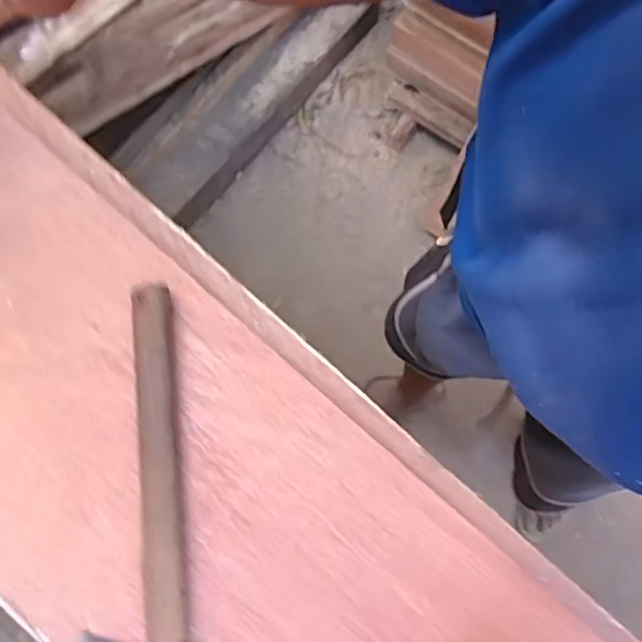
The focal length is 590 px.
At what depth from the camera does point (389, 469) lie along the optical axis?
50.9 centimetres

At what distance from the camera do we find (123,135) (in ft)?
4.618

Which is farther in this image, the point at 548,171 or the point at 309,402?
the point at 309,402

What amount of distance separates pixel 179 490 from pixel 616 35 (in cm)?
42.7

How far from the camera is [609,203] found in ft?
0.815

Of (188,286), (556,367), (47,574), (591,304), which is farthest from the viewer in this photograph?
(188,286)

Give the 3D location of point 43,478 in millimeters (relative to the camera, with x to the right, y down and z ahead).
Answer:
(-230, 135, 480)

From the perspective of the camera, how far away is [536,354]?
32.7cm

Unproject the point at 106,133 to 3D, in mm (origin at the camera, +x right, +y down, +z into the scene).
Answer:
(-477, -402, 1390)

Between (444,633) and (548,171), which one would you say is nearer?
(548,171)

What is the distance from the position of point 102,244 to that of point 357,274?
88.6 cm

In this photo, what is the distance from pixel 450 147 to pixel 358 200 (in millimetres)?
247

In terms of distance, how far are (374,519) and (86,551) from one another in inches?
9.44

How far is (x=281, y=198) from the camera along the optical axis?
1471 millimetres

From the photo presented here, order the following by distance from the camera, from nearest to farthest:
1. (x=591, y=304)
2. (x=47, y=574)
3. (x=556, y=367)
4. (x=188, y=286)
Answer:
(x=591, y=304)
(x=556, y=367)
(x=47, y=574)
(x=188, y=286)

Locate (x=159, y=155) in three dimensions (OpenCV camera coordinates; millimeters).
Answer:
(-378, -371, 1450)

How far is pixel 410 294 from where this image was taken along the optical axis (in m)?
0.870

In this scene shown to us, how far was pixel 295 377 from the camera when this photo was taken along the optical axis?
0.537m

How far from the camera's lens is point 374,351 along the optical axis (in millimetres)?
1341

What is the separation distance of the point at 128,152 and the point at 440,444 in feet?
3.196

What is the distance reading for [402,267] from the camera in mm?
1402

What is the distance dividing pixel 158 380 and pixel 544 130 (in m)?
0.362

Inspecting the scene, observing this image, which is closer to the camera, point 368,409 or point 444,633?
point 444,633
